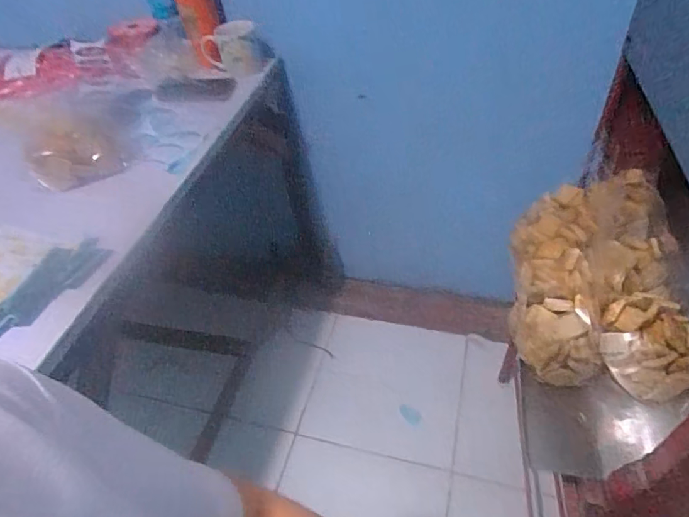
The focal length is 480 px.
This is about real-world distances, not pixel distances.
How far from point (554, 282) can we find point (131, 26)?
1.045 metres

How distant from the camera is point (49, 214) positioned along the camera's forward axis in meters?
1.020

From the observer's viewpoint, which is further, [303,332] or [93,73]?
[303,332]

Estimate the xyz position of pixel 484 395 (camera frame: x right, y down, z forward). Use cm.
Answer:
(38.6, 37.7, 132.4)

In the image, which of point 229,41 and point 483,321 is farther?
point 483,321

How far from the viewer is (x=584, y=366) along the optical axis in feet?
2.107

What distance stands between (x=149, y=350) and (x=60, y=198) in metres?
0.448

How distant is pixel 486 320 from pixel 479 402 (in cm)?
26.5

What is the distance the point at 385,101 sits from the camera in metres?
1.162

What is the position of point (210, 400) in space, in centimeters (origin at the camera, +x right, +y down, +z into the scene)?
(-35.3, 37.4, 126.2)

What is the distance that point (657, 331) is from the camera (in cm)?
58.9

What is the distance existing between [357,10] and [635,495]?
799 mm

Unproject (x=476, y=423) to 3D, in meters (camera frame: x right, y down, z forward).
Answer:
(0.347, 0.434, 1.264)

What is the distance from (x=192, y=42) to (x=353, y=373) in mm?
936

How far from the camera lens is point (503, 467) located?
117.0 cm

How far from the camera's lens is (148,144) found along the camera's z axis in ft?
2.937

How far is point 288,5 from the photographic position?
2.970 feet

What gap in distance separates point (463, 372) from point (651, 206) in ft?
2.543

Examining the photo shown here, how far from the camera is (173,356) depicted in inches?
49.62

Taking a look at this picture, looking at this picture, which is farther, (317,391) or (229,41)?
(317,391)

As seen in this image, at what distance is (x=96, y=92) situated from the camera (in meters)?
1.170

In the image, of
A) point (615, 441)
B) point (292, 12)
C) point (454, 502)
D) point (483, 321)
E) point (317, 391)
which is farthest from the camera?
point (483, 321)

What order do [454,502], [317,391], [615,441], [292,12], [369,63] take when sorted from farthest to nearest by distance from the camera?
[317,391] > [454,502] > [369,63] > [292,12] > [615,441]
